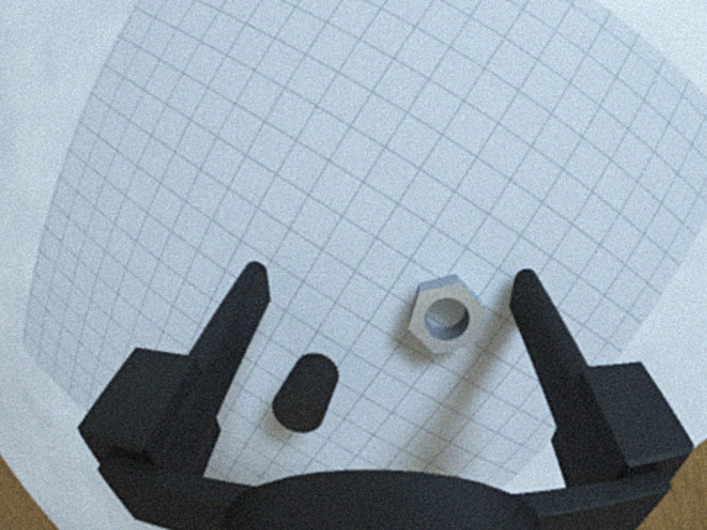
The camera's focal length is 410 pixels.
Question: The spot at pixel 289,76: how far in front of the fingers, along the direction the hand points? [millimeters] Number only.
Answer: 29

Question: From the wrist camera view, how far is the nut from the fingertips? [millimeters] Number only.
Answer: 30

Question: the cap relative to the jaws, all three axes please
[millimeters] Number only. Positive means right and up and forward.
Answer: (-29, -26, -32)

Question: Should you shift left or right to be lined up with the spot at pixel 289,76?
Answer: left

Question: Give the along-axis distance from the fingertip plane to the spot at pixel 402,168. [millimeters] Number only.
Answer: 17

